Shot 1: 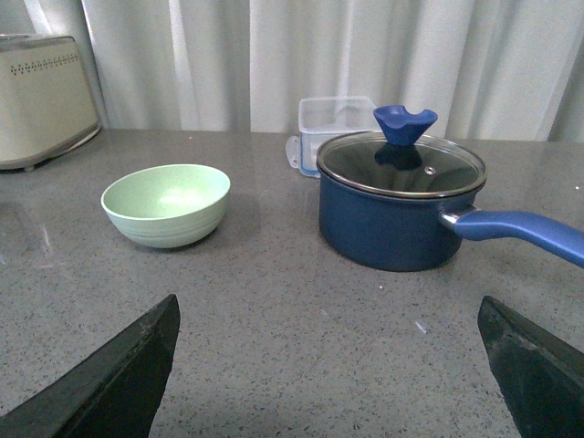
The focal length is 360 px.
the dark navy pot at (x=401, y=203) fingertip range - 22.4 centimetres
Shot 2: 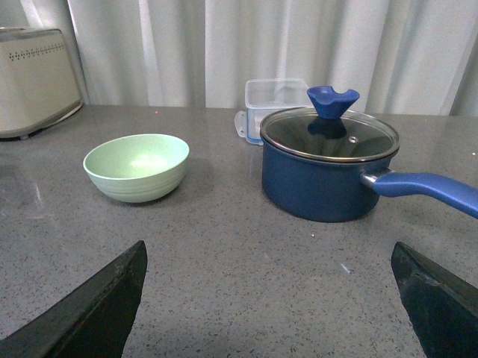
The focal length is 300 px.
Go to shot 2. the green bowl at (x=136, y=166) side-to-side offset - Left by 15.9 centimetres
